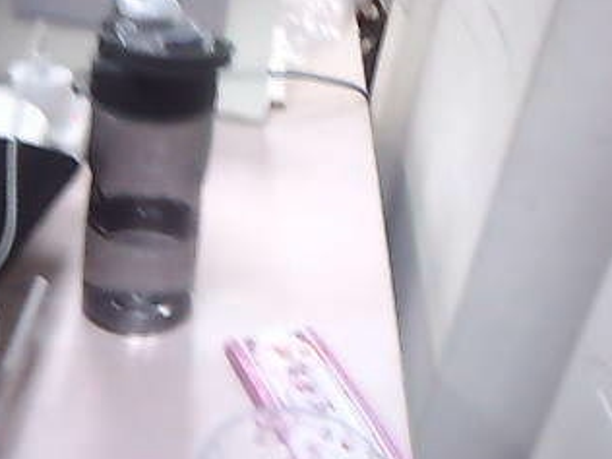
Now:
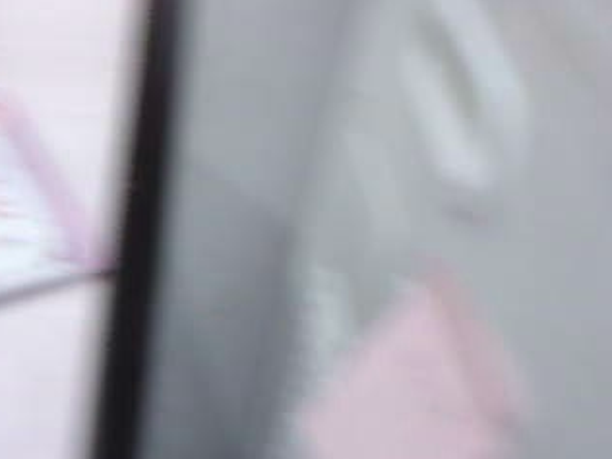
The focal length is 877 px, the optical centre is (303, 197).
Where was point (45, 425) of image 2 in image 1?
out of view
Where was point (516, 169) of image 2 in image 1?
out of view
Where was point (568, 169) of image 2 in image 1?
out of view
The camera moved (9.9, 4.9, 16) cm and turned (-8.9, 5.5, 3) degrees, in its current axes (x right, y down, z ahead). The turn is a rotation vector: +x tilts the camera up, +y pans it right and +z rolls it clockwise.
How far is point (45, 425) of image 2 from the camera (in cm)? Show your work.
Same point in image 1: out of view, so can't triangulate
Depth by eye ≈ 28.3 cm
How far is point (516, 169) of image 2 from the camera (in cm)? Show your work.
Same point in image 1: out of view, so can't triangulate
Depth by eye ≈ 22.4 cm
